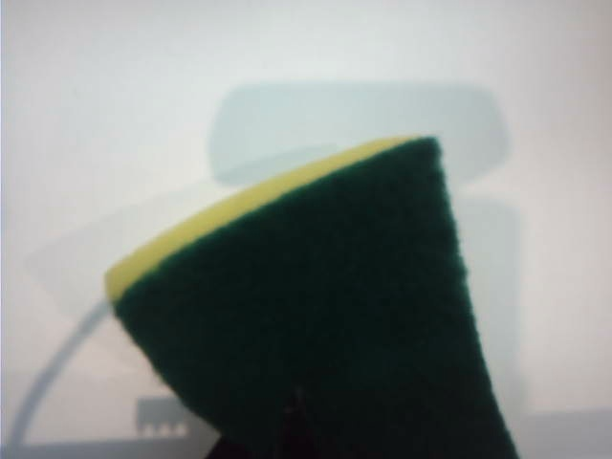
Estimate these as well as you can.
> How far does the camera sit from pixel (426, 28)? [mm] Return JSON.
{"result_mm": 128}
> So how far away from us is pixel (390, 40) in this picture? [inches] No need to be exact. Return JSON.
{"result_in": 5}
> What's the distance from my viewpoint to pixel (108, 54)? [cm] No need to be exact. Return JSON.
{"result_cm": 12}
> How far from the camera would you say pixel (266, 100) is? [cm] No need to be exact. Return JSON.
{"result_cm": 12}
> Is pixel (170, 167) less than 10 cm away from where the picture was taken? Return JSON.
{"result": false}
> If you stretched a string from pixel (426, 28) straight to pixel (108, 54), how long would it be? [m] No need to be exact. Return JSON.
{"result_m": 0.09}
